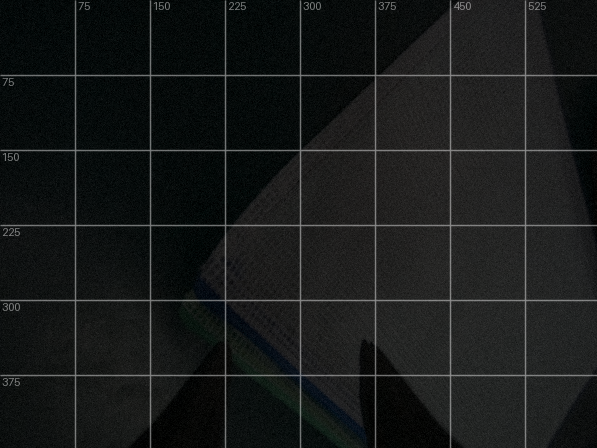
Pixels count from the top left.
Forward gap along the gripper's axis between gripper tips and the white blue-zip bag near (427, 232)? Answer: The along-axis distance from the fingertips to the white blue-zip bag near (427, 232) works out to 6.0 centimeters.
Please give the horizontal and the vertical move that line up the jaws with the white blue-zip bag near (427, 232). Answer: Lining up the fingers on the white blue-zip bag near (427, 232) means moving them 7.1 centimeters to the right and 1.9 centimeters up.
